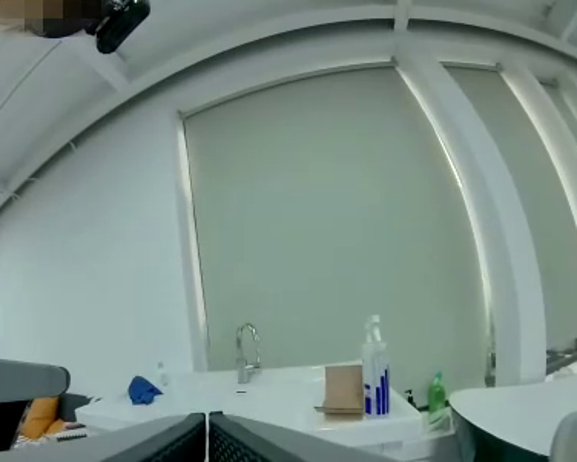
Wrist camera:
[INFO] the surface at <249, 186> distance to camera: 1.37 m
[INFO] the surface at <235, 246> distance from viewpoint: 1.25 m
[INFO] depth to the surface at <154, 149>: 1.35 m
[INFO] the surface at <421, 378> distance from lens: 1.01 m
